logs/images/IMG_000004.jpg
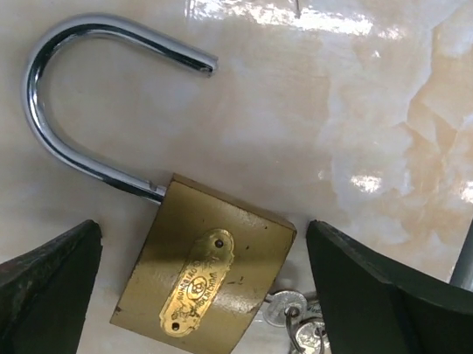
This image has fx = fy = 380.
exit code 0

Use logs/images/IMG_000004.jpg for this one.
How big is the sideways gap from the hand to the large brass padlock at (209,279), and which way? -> 1 mm to the right, approximately.
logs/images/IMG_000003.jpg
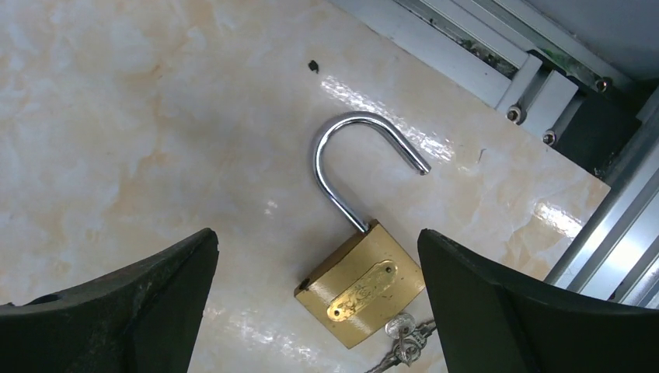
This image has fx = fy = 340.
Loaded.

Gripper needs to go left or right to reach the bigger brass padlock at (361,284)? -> Right for the bigger brass padlock at (361,284).
